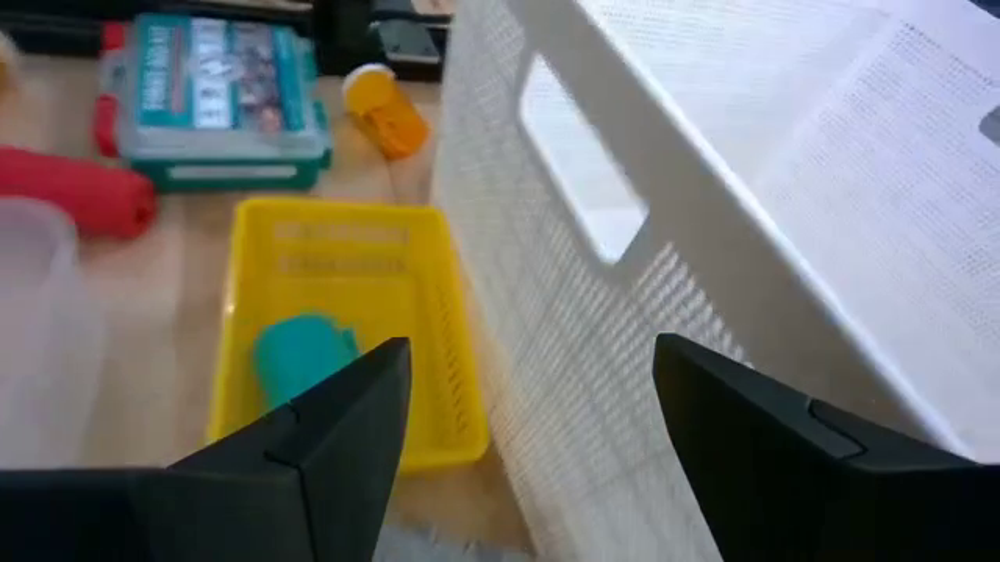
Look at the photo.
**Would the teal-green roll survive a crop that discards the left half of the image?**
no

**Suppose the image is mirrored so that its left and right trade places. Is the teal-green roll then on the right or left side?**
right

